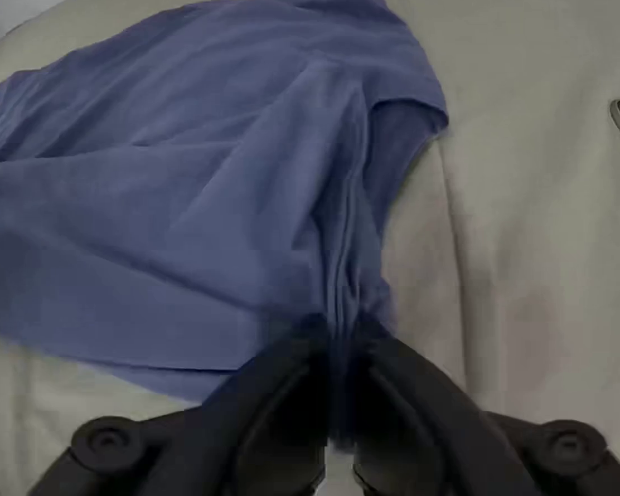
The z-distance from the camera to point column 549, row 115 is 14.0 cm.
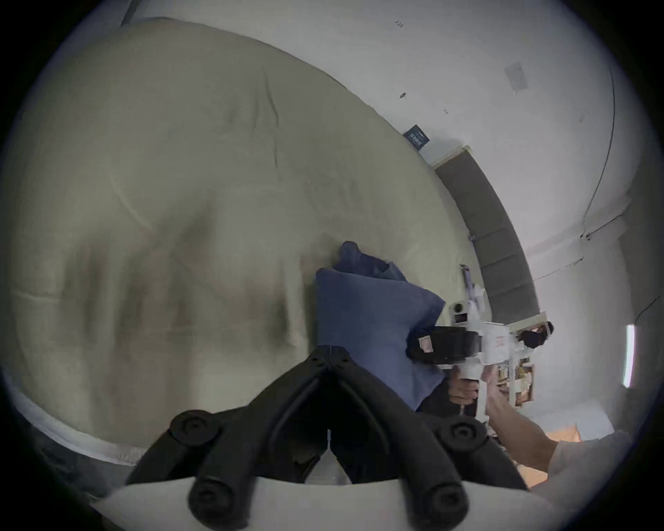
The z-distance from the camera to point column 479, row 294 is 71.8 cm.
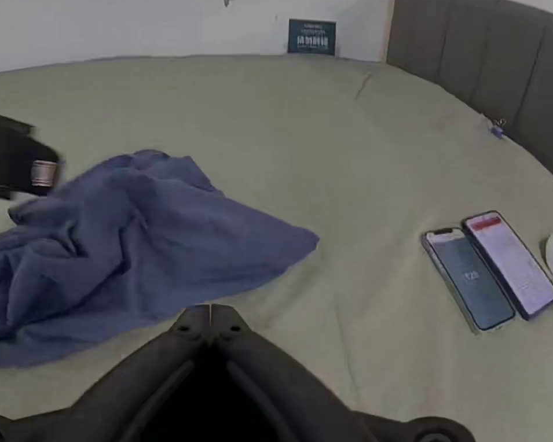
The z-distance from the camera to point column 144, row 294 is 28.1 cm.
